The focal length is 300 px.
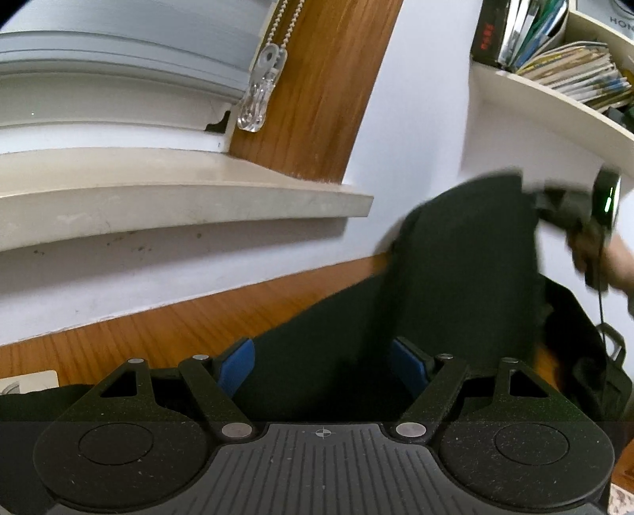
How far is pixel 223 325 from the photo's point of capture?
0.750 feet

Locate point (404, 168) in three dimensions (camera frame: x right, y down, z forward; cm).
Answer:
(13.4, -15.8, 45.8)

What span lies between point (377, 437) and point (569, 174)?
0.844 metres

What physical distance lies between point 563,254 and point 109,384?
0.884 m

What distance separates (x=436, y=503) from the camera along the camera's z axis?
36 mm

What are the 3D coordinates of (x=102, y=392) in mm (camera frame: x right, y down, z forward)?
(-67, 39, 65)

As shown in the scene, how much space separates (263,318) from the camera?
0.844 ft

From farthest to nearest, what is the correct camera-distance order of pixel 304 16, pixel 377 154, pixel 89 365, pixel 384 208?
pixel 384 208, pixel 377 154, pixel 304 16, pixel 89 365

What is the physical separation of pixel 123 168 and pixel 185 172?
0.138 ft

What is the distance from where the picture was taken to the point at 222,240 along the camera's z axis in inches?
9.64

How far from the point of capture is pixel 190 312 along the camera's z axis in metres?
0.227

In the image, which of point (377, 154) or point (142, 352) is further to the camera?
point (377, 154)

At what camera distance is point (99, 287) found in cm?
16.6

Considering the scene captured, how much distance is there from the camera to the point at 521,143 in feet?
1.999

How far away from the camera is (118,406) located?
0.194 ft

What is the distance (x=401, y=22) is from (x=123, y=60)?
1.096 ft

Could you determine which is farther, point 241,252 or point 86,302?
point 241,252

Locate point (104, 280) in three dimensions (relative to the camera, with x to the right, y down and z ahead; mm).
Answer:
(-154, 11, 168)

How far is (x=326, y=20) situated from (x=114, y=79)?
19.3 cm

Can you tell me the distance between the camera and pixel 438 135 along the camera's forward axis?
510mm

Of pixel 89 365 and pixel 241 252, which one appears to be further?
pixel 241 252

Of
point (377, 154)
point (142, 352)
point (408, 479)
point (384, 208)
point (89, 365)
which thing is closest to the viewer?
point (408, 479)

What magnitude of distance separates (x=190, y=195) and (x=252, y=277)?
0.489 feet
